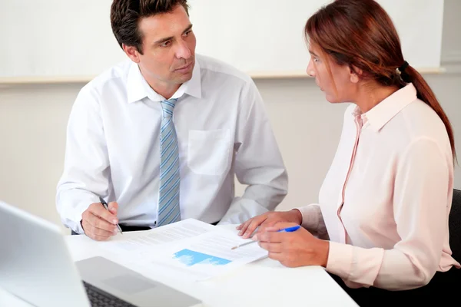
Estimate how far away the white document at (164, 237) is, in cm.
160.5
